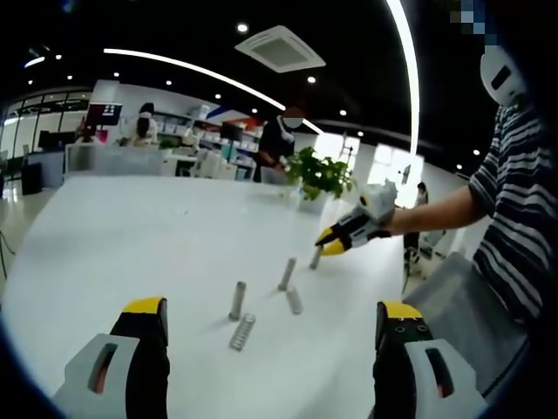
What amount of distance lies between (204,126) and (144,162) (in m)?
4.38

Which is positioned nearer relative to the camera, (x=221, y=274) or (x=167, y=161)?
(x=221, y=274)

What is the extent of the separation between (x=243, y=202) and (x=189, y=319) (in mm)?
643

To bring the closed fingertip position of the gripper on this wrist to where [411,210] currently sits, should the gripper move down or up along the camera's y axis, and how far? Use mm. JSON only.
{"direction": "up", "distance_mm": 72}

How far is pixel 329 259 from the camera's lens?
17.79 inches

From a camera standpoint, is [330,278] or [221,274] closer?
[221,274]

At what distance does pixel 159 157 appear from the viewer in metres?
0.94

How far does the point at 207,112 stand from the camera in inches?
173.50

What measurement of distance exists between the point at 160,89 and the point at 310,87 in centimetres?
379.3

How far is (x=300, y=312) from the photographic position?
0.820 ft

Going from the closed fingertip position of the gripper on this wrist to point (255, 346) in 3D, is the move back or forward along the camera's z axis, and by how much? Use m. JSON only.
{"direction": "forward", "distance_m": 0.059}

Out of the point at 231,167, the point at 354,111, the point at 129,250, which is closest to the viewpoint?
the point at 129,250

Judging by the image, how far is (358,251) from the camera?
55.7 cm

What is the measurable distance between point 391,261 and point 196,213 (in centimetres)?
66.7

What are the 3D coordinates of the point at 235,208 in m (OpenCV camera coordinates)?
(-0.152, -0.033, 0.697)

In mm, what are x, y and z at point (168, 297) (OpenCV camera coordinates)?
(-146, 110, 206)

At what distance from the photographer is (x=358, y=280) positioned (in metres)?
0.38

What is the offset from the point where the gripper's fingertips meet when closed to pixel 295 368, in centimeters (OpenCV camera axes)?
(1.8, 11.0, 3.8)

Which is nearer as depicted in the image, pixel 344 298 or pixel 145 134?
pixel 344 298

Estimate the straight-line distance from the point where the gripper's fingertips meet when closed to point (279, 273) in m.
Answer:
0.23

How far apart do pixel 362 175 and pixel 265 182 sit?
390.5 centimetres

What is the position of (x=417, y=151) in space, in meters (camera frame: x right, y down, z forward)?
(3.681, -1.697, 3.530)

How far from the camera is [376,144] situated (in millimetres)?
4325

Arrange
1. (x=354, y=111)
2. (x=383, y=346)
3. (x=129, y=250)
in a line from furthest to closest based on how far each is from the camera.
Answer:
(x=354, y=111)
(x=129, y=250)
(x=383, y=346)

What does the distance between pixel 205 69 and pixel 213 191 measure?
3992 mm

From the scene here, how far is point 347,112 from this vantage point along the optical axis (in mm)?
3851

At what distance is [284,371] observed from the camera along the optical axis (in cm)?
14.8
